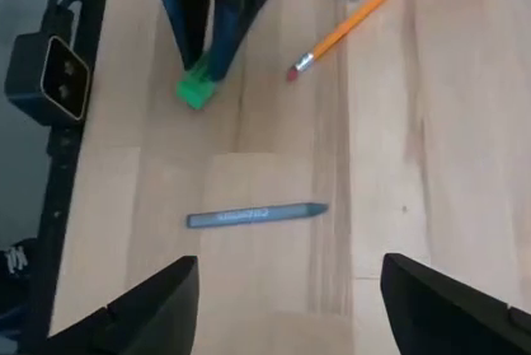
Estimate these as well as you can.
Depth-wise, along the approach, the orange pencil lies in front of the fingers by 19.8 cm.
Looking down the gripper's axis, the fingertips are behind the green eraser by 18.1 cm.
Lining up the fingers on the orange pencil means moving them 2.9 cm to the right and 4.8 cm up.
The side of the gripper that the green eraser is on is the left.
Along where the gripper points, the separation between its tips and the grey-blue pen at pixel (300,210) is 13.9 cm.
